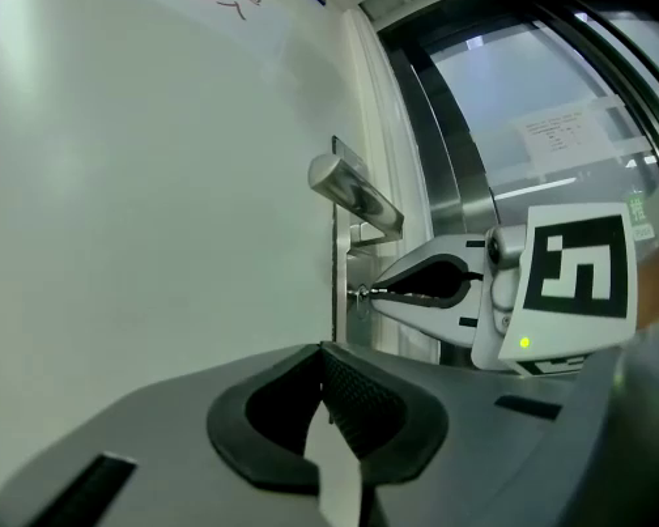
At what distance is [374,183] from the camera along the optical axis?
27.7 centimetres

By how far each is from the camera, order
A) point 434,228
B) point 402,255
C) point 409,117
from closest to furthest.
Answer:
point 402,255
point 434,228
point 409,117

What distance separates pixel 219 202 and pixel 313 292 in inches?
4.08

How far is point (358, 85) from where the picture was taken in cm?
32.2

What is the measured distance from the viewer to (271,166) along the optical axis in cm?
14.7

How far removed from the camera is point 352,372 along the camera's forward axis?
8.0 cm

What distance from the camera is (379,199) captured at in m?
0.139

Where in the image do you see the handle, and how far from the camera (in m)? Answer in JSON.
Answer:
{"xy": [356, 194], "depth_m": 0.119}

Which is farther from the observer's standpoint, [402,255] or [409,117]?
[409,117]

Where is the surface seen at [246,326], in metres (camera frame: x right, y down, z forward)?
(-0.054, 0.042, 0.120)

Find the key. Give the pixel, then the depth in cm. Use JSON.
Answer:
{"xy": [356, 294], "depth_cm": 20.7}

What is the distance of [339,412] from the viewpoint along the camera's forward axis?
0.286 ft

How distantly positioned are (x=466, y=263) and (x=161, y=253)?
206 mm

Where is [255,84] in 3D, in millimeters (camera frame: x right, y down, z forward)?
(-68, -169, 137)

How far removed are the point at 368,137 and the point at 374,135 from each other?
1.2cm

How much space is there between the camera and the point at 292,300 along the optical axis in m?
0.152

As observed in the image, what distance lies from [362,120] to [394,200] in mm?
170

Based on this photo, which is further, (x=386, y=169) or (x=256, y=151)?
(x=386, y=169)

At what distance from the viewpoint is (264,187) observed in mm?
141
